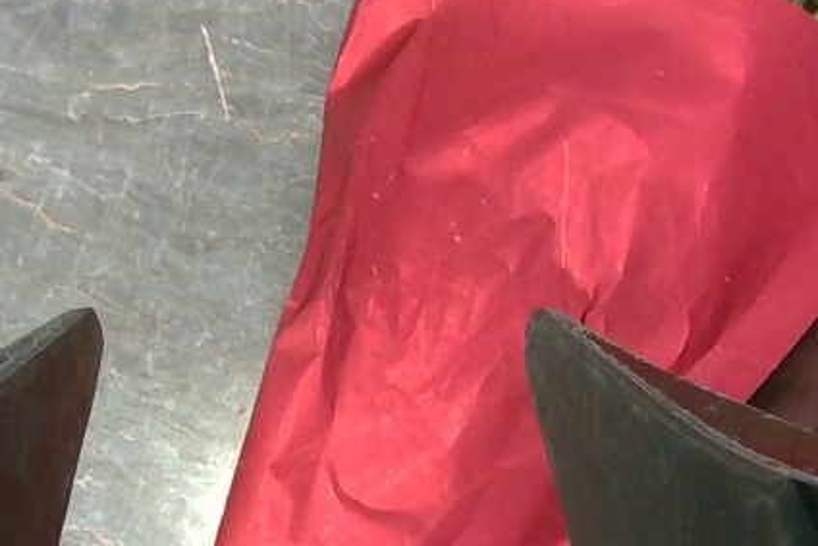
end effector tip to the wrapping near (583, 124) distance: 23.1 cm
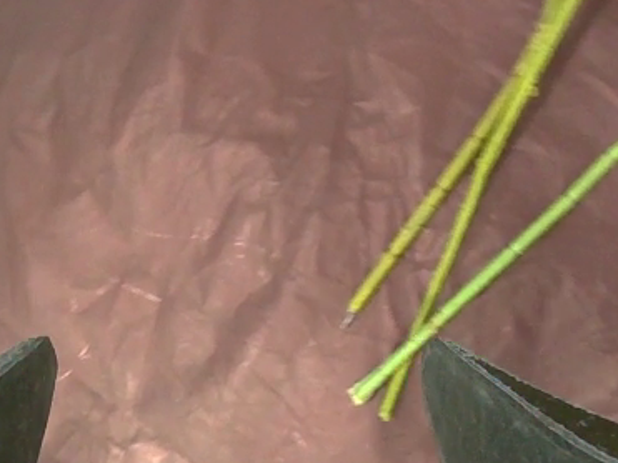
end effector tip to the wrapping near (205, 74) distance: 21.4 cm
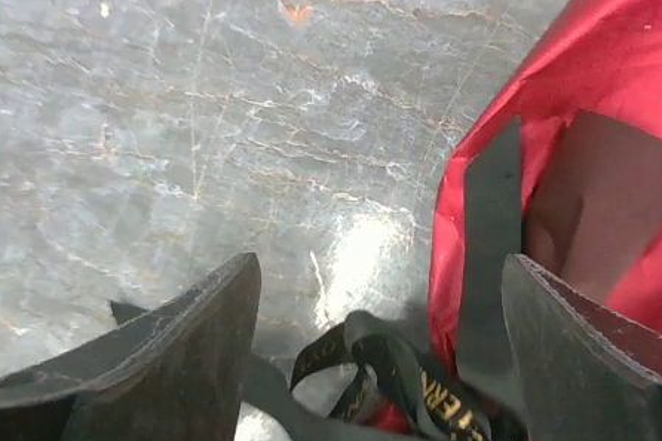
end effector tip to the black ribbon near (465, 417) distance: 11.0 cm
